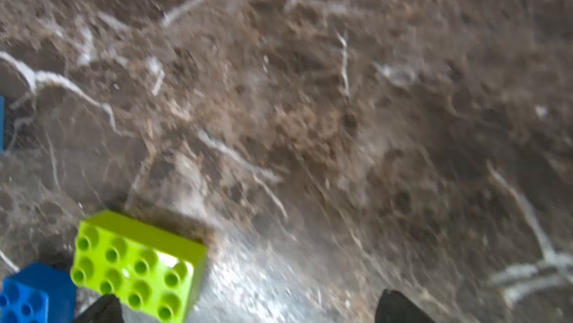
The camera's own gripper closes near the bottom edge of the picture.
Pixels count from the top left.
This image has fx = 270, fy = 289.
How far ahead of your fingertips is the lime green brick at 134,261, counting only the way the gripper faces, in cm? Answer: 3.1 cm.
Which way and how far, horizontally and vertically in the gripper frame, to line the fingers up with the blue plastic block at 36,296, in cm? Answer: 11.9 cm left / 4.3 cm down.
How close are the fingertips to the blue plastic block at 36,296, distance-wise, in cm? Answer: 13.2 cm.
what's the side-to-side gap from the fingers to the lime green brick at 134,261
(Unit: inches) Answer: 2.2 in left.
